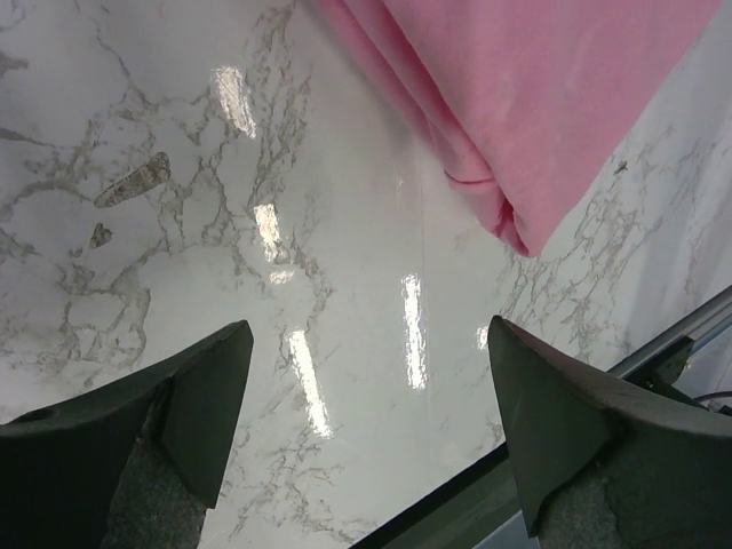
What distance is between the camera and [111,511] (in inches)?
2.78

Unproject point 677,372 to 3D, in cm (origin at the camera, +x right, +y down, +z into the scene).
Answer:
(36.6, 11.5, 53.1)

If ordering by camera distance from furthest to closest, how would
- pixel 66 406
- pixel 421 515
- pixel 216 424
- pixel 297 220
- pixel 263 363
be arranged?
pixel 421 515 > pixel 263 363 > pixel 297 220 > pixel 216 424 > pixel 66 406

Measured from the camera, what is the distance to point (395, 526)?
1.160 feet

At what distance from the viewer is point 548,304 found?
0.320 metres

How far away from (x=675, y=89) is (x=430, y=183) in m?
0.197

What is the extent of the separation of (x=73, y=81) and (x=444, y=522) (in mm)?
404

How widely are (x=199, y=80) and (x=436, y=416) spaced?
0.250 meters

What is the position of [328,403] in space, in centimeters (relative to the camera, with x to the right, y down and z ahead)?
(-2.4, 6.9, 24.2)

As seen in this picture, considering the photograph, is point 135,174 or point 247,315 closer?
point 135,174

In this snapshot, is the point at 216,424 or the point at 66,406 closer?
the point at 66,406

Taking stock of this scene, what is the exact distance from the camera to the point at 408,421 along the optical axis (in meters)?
0.293

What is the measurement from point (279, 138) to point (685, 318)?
0.525 meters

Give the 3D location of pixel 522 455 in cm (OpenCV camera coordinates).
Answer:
(3.9, 4.7, 11.6)

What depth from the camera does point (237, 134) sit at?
0.505ft

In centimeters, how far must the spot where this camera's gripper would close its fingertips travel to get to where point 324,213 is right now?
6.1

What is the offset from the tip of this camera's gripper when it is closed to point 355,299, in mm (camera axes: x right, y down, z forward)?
(-7, -8, 69)

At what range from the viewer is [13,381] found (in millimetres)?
151

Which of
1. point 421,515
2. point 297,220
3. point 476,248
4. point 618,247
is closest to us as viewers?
point 297,220

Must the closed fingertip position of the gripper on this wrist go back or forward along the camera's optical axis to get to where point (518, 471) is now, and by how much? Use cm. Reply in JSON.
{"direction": "back", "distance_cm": 2.9}

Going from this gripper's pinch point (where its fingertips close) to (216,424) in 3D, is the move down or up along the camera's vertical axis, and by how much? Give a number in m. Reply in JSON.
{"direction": "down", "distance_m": 0.020}

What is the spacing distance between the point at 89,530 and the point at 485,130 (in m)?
0.144

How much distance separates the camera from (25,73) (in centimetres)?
11.8

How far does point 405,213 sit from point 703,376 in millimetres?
643

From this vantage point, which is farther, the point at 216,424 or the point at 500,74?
the point at 500,74

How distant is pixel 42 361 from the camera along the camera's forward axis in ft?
0.503

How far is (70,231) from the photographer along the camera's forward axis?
0.140 meters
